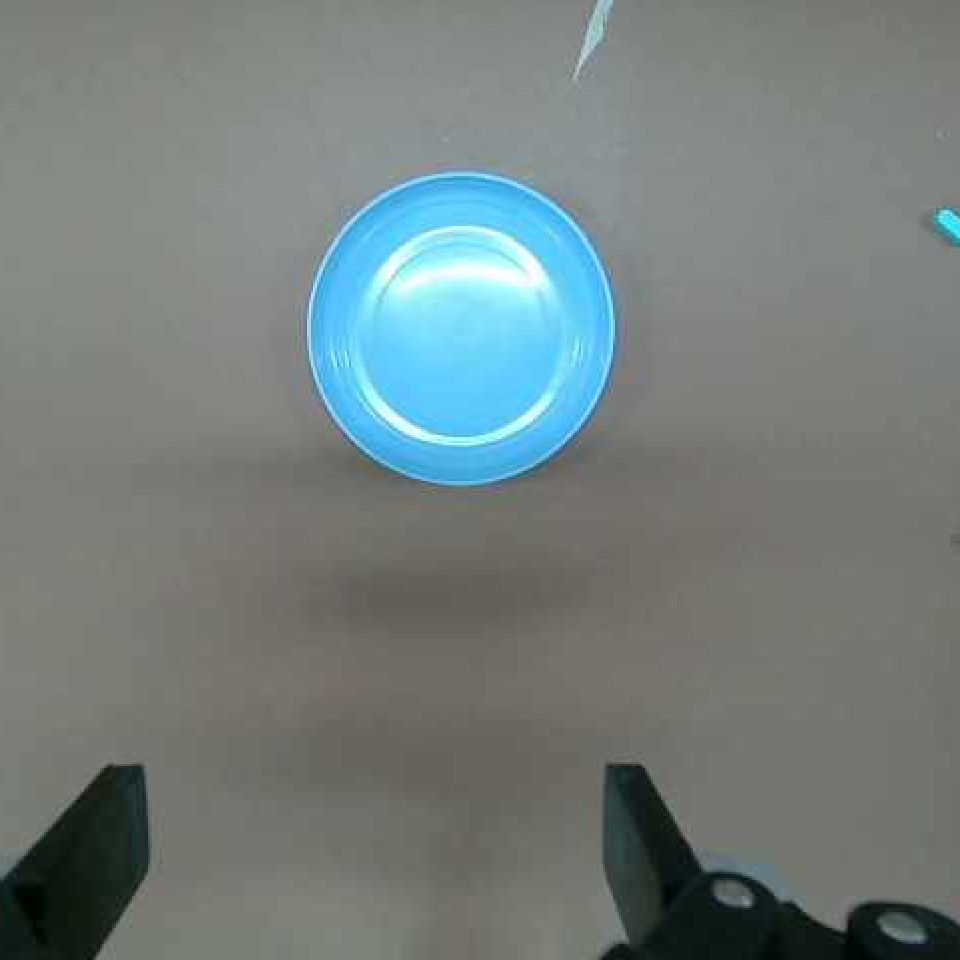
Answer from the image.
<question>How wide is the blue plate at (463, 329) from the gripper's point of view (cm)? Answer in JSON.</question>
<answer>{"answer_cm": 19.7}</answer>
